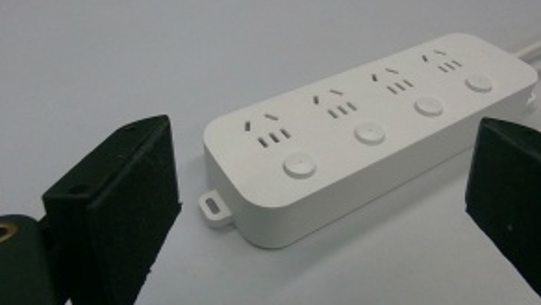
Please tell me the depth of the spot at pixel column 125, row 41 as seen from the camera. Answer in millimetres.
About 338 millimeters

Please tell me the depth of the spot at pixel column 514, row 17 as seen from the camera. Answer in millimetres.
About 360 millimeters

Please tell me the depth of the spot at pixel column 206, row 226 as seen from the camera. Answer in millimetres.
About 201 millimeters

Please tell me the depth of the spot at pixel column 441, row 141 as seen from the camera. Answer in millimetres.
About 211 millimeters

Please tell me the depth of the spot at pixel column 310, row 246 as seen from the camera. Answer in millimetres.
About 190 millimeters

